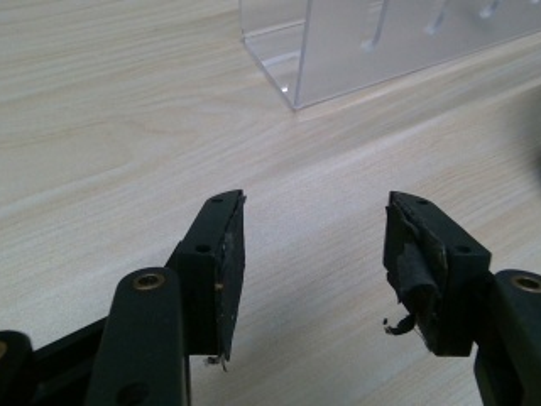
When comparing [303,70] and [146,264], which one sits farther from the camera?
[303,70]

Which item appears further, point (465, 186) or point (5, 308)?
point (465, 186)

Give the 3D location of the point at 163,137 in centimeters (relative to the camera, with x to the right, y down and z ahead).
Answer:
(-4.9, -3.0, 16.9)

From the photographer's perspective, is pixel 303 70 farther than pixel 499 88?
No

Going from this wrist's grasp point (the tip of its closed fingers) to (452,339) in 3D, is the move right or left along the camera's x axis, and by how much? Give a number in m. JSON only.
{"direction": "right", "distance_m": 0.023}

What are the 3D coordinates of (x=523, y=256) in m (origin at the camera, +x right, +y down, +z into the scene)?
(0.103, 0.022, 0.145)

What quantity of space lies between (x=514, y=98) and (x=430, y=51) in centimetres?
5.6

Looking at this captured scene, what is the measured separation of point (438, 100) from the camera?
193 mm

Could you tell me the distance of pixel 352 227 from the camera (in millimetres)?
148

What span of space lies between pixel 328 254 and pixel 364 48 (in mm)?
98

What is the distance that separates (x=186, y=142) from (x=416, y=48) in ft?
0.414

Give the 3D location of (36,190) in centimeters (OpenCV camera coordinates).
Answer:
(-9.4, -0.5, 15.0)

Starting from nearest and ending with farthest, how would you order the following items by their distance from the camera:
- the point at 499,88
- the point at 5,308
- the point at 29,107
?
the point at 5,308, the point at 29,107, the point at 499,88

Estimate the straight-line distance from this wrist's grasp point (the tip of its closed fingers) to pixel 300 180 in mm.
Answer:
51

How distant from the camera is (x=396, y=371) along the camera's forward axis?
119mm

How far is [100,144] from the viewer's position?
16.5 cm

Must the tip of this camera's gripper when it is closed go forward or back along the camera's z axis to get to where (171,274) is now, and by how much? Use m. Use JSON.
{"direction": "back", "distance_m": 0.040}

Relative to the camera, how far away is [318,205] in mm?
153

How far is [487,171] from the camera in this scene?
168mm

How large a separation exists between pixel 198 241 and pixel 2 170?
0.410ft

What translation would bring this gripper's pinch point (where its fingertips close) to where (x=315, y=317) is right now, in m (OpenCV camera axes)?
(0.001, 0.034, 0.016)

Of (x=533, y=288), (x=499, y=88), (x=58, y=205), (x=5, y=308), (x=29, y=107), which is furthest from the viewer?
(x=499, y=88)

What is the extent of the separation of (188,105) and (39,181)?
0.238ft

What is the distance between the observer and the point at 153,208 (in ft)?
0.487

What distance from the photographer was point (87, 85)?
0.184m

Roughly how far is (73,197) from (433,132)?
16.7 cm

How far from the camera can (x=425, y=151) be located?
6.81 inches
